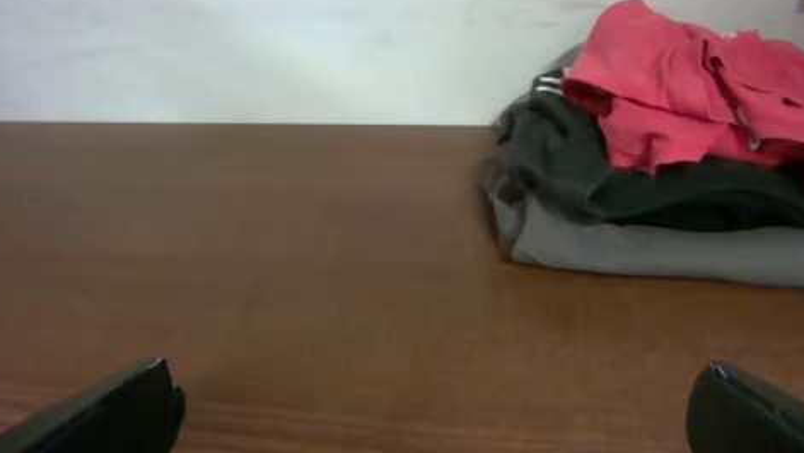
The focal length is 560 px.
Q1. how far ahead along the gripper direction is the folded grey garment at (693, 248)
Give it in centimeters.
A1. 25.4 cm

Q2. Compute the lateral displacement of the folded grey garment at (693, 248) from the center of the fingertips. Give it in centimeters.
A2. Right by 17.7 cm

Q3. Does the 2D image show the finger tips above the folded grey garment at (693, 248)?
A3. No

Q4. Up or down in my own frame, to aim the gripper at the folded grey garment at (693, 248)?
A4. Down

